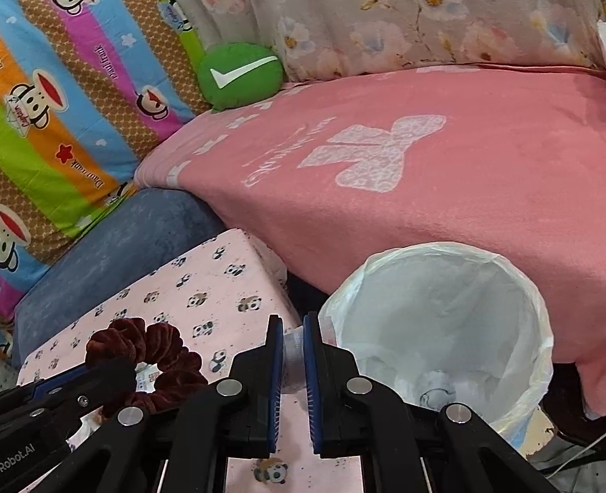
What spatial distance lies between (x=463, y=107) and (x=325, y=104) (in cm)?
39.4

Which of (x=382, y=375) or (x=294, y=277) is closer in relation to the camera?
(x=382, y=375)

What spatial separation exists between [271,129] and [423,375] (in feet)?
2.23

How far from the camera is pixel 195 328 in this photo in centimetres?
41.7

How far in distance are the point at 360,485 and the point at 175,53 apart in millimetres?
1379

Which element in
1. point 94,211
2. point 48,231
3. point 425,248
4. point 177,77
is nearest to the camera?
point 425,248

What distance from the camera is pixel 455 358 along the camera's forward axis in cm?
43.1

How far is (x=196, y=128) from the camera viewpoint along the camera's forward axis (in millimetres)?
1098

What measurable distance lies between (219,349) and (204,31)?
1.28 m

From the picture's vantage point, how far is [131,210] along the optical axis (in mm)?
945

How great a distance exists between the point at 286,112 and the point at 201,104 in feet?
1.72

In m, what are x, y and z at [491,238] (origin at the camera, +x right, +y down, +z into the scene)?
(0.213, -0.010, 0.317)

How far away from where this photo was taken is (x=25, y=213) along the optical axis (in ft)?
2.42

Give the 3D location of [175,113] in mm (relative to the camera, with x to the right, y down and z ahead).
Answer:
(-495, -523, 1101)

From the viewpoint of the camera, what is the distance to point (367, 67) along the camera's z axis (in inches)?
37.39

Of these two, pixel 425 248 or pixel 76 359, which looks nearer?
pixel 425 248

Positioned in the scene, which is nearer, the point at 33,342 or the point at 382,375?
the point at 382,375

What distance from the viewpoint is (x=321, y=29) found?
0.90m

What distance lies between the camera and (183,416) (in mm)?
65

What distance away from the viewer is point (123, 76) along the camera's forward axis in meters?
0.89

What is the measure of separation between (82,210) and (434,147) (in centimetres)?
106.4

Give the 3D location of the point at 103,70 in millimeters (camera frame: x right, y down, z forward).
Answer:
(-680, -611, 814)

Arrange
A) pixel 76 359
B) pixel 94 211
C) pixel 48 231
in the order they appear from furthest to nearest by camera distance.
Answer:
pixel 94 211 → pixel 48 231 → pixel 76 359
